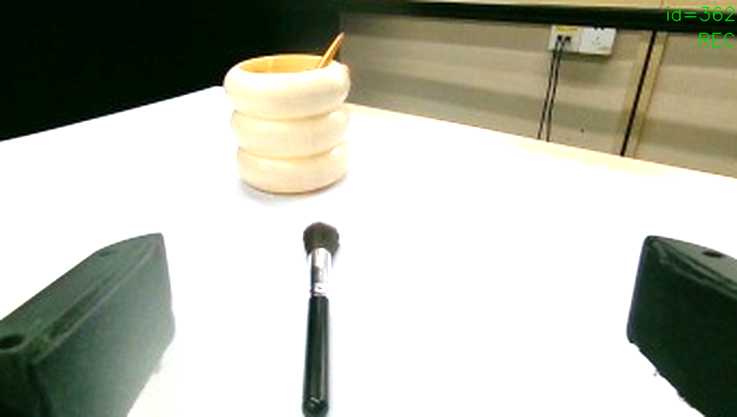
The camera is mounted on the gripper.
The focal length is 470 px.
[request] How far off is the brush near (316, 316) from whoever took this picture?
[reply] 0.8ft
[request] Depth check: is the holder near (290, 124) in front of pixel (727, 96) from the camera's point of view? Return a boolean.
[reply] true
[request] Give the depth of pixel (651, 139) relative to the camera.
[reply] 4.6ft
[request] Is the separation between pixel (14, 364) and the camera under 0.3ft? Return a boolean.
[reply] true
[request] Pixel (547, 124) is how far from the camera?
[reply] 5.0ft
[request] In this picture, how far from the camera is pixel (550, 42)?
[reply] 4.6ft
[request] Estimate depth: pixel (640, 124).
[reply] 4.5ft
